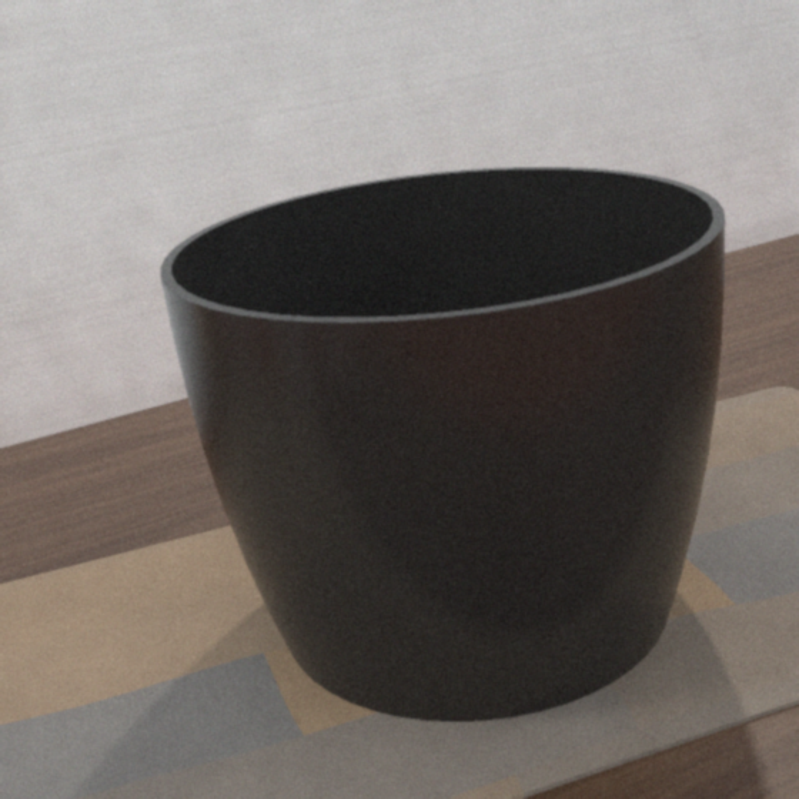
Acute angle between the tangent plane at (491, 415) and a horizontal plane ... 87 deg
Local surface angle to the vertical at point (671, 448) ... 5 deg
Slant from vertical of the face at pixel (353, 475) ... 5 deg
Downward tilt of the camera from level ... 22 deg
